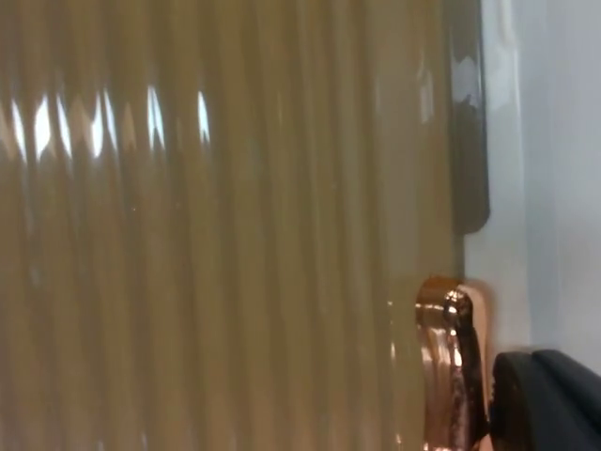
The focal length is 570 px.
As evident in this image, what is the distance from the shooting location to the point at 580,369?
0.107 meters

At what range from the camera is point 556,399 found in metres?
0.095

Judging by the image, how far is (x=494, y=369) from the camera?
0.120 m

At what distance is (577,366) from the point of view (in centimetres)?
10.9

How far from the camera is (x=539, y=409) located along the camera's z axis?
0.304ft

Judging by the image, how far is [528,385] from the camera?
0.100 metres

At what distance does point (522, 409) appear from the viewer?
0.316 ft
